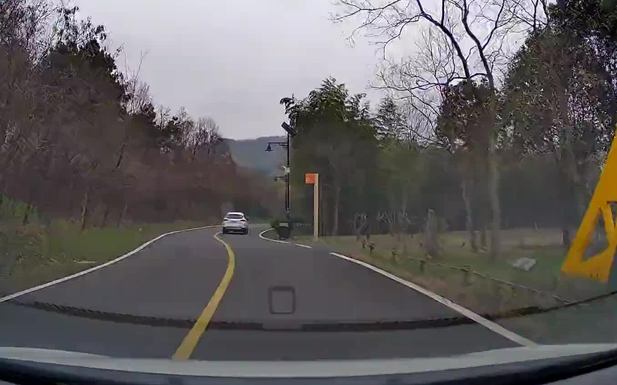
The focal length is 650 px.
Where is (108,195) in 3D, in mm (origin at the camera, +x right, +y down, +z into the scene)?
(-11087, 177, 35822)

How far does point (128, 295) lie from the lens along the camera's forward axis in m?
9.40

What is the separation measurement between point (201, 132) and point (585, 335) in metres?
53.7

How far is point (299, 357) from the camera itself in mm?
5471

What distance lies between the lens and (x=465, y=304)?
9.07m

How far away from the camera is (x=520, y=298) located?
29.8 feet

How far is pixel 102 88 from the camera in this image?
24.3m

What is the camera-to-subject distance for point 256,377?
362 cm

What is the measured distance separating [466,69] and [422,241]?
4.70 metres

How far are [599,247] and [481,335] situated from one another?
4.31 meters

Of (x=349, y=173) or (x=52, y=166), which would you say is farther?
(x=349, y=173)

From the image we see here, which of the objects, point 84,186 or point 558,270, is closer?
point 558,270

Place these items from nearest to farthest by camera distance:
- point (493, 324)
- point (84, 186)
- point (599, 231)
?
point (493, 324) → point (599, 231) → point (84, 186)

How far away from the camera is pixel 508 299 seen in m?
9.24

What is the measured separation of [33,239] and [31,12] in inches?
244

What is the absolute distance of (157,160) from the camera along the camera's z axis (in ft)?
146

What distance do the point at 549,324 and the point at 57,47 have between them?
18.4 metres

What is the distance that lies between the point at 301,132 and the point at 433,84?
1152cm

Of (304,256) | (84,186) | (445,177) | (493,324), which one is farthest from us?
(84,186)

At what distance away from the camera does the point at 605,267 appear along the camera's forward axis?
913 cm

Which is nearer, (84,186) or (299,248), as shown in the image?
(299,248)

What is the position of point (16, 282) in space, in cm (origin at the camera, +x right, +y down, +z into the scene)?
(-520, 160, 1145)

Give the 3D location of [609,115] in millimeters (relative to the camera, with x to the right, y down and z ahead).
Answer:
(6302, -1607, 13868)
